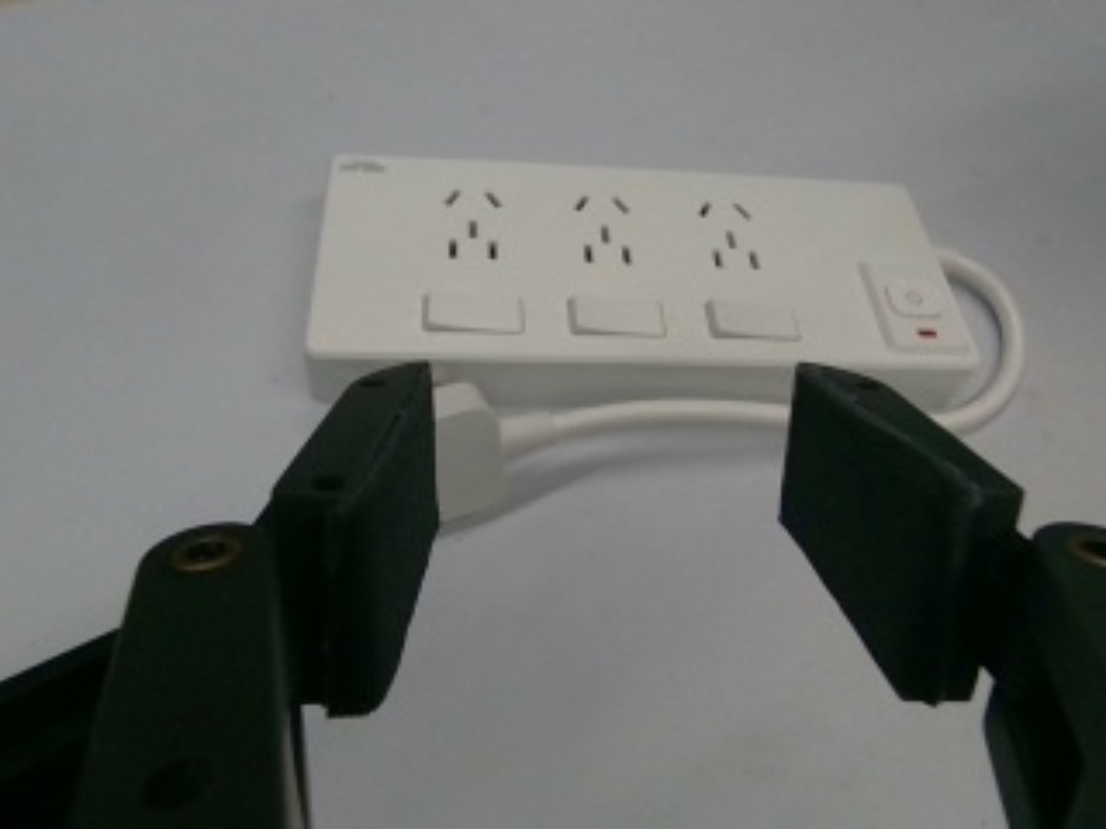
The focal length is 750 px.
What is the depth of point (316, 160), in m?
0.280
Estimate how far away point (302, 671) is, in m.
0.076
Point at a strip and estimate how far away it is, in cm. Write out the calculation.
Position in the image: (616, 271)
Endpoints: (315, 274), (954, 306)
Apparent span = √((954 − 315)² + (306 − 274)²) = 640 px
Actual span ≈ 20.4 cm
Distance = focal length × actual span ÷ apparent span = 750 × 20.4 ÷ 640 = 23.9 cm
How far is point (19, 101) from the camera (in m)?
0.277
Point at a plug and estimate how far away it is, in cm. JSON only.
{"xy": [464, 454], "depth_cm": 19.7}
